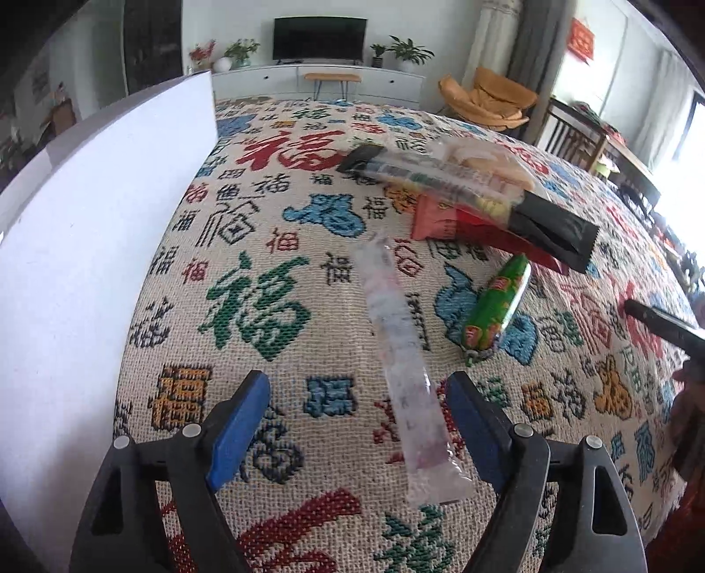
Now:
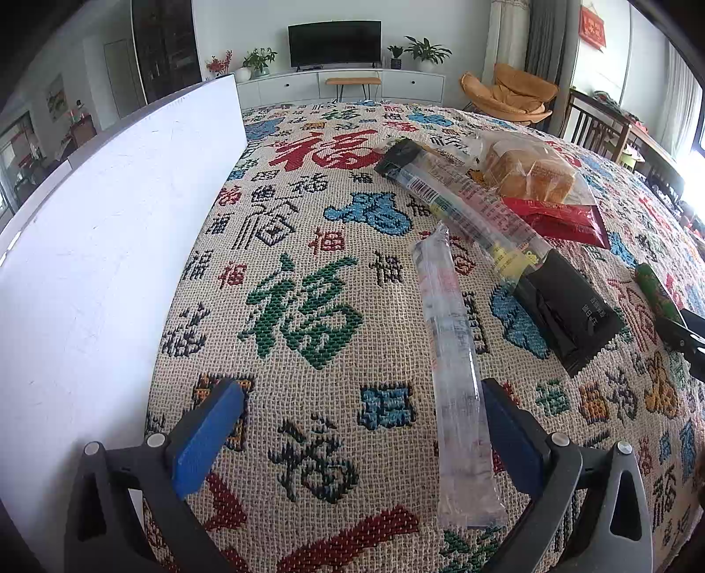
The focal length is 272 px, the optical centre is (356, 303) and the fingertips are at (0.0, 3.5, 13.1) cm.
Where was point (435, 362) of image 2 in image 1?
[386, 357]
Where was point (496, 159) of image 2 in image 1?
[455, 166]
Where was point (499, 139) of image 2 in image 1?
[462, 146]
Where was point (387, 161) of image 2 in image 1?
[350, 163]
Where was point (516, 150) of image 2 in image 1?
[475, 157]
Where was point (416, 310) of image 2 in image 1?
[361, 308]
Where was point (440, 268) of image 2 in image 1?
[385, 270]
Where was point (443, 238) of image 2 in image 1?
[389, 242]
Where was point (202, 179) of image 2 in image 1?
[172, 177]
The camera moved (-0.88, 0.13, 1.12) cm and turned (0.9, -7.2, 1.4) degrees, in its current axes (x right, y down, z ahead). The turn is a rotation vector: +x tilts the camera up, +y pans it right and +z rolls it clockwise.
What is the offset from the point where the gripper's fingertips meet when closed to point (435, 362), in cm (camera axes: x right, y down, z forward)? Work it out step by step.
In image 1: (386, 357)
Lens distortion: too large to triangulate
Depth by eye: about 11.5 cm
Right of the camera: about 3.5 cm
Down from the camera: about 2.6 cm
Offset = (right, down, depth) - fingertips = (3.5, 2.6, 11.5) - (0.0, 3.5, 13.1) = (3.5, -0.9, -1.6) cm
Between the fingers? maybe
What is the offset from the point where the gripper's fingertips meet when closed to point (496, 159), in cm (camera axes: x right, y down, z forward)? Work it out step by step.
In image 1: (455, 166)
Lens distortion: too large to triangulate
Depth by eye: about 18.3 cm
Right of the camera: about 11.7 cm
Down from the camera: about -12.0 cm
Offset = (right, down, depth) - fingertips = (11.7, -12.0, 18.3) - (0.0, 3.5, 13.1) = (11.7, -15.5, 5.2) cm
Between the fingers? no
